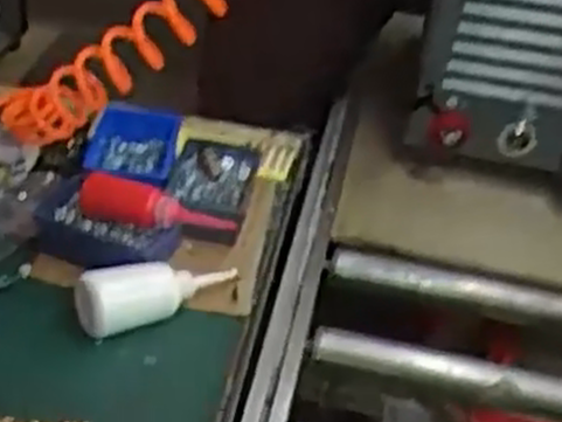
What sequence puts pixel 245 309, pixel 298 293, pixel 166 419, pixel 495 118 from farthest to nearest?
pixel 495 118 → pixel 298 293 → pixel 245 309 → pixel 166 419

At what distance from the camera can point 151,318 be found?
941mm

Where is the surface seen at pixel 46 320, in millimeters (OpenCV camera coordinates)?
(-239, 111, 931)

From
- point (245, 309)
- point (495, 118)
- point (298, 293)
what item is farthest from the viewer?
point (495, 118)

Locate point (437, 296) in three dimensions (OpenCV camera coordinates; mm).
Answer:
(181, 102, 1132)

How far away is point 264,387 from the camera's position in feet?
2.979

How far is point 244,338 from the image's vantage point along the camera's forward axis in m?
0.925

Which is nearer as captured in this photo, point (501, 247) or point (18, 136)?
point (18, 136)

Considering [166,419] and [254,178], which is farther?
[254,178]

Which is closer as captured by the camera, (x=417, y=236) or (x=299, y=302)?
(x=299, y=302)

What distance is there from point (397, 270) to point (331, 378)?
22.1 cm

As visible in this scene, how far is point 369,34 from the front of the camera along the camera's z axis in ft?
4.691

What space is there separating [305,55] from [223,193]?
41.1cm

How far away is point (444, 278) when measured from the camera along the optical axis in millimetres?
1120

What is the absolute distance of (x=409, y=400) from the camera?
4.375 ft

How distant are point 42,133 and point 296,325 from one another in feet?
1.200

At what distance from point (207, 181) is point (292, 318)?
0.645 feet

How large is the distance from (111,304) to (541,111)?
0.615 metres

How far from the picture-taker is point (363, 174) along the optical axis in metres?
1.298

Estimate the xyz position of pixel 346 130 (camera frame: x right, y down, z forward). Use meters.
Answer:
(0.091, -0.114, 1.385)

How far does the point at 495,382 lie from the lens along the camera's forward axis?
1002 mm

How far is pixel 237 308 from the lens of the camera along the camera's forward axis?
3.186 feet

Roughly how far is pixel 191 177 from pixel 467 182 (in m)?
0.382
